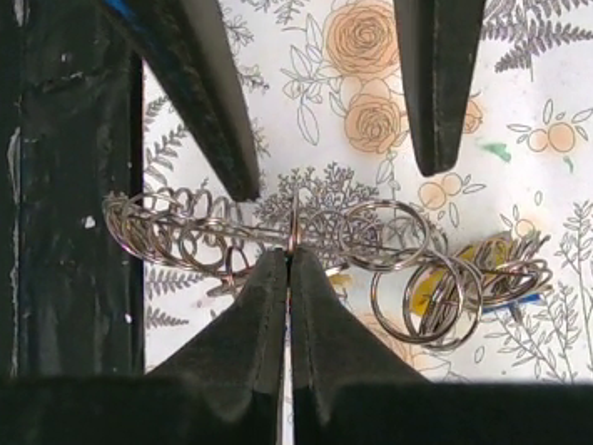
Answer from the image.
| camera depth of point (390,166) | 30cm |
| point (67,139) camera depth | 34cm |
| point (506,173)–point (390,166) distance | 5cm |
